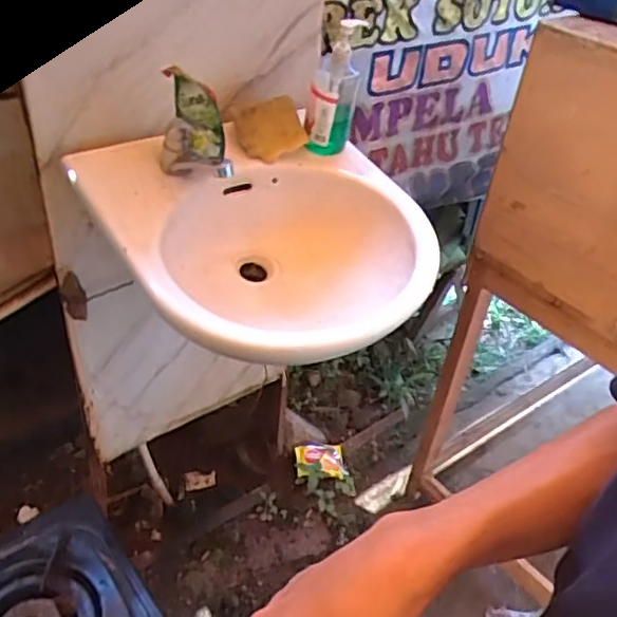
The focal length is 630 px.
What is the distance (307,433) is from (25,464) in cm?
71.5

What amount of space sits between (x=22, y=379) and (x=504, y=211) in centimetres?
102.0

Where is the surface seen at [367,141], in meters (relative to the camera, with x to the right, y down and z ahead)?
(0.133, -0.379, 1.433)

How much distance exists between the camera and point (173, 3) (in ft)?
2.472

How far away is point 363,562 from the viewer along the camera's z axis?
33.4cm

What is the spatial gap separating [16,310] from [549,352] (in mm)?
1727

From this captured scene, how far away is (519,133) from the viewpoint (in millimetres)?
1041

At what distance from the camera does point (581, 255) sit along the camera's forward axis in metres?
1.006

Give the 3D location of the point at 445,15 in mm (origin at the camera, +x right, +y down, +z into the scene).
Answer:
(309, -663, 1429)

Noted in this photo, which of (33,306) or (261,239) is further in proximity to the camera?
(33,306)

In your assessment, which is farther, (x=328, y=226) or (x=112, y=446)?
(x=112, y=446)

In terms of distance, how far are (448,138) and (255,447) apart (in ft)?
3.084

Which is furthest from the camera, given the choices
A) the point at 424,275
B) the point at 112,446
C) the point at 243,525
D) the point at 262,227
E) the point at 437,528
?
the point at 243,525

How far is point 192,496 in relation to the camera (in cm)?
161.3

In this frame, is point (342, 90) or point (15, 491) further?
point (15, 491)

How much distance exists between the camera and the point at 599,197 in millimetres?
957

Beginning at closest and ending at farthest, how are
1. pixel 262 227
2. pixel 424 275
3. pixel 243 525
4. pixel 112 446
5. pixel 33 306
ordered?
1. pixel 424 275
2. pixel 262 227
3. pixel 33 306
4. pixel 112 446
5. pixel 243 525

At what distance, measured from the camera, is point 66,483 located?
1605 millimetres

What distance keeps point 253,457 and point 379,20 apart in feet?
3.549

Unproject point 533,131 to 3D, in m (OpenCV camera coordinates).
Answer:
(0.361, -0.284, 1.016)

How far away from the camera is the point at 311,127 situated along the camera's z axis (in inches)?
37.67

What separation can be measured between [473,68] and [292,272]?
945mm

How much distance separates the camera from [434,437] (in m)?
1.561
